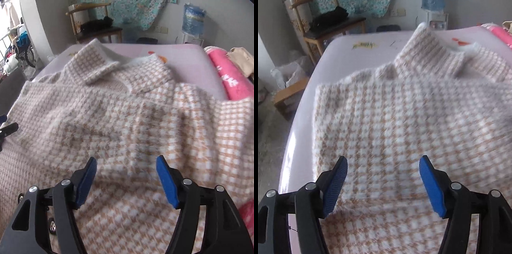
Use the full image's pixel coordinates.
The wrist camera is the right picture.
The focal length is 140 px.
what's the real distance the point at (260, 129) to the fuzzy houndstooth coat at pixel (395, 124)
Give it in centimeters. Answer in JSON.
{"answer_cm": 123.1}

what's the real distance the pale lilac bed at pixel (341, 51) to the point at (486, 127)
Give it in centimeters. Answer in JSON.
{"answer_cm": 36.0}

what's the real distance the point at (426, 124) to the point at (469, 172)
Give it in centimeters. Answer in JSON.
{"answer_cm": 7.5}

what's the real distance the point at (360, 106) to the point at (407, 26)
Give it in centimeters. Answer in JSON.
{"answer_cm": 165.1}

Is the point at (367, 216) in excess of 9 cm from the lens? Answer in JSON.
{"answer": true}

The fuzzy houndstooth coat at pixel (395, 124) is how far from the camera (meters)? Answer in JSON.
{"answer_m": 0.170}

